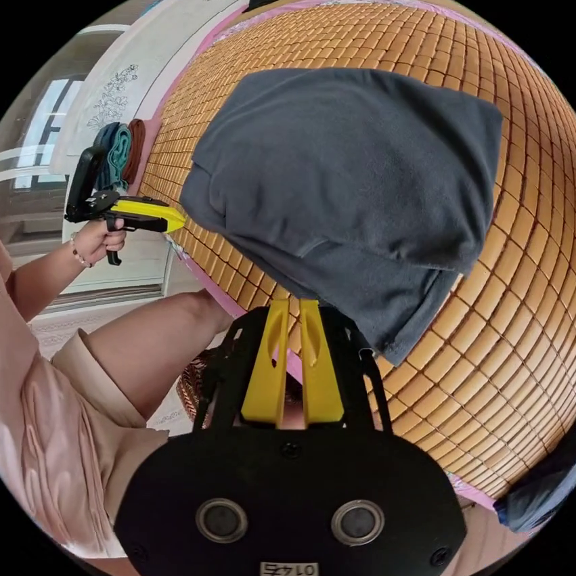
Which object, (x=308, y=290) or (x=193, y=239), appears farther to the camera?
(x=193, y=239)

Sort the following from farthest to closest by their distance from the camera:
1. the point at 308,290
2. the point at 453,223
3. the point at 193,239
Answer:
1. the point at 193,239
2. the point at 308,290
3. the point at 453,223

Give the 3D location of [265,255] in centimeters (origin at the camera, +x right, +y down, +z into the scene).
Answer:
(-2.7, -3.9, 22.6)

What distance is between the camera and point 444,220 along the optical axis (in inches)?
5.04

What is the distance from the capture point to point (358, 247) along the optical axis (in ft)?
0.569

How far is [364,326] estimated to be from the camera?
0.173 meters

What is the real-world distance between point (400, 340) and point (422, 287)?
0.173ft

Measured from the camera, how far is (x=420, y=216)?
0.140 metres

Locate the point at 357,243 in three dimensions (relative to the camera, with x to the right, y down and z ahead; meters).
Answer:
(0.066, -0.043, 0.172)

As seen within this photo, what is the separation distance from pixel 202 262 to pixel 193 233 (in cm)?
6.6

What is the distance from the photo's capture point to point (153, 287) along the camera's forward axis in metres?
1.543

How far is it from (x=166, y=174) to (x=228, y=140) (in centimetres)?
29.9

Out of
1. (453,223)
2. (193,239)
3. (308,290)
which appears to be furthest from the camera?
(193,239)

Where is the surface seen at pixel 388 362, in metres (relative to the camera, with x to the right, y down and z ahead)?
(0.101, 0.074, 0.166)

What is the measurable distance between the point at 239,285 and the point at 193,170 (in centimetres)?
25.7

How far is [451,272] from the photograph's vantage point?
0.130m

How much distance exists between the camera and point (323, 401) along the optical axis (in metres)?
0.060

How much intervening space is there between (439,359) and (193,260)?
0.395m

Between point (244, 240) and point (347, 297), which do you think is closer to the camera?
point (347, 297)

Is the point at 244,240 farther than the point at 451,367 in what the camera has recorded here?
Yes

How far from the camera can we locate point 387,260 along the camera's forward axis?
16.1 centimetres

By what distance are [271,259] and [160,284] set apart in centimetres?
184.7

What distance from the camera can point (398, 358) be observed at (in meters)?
0.157
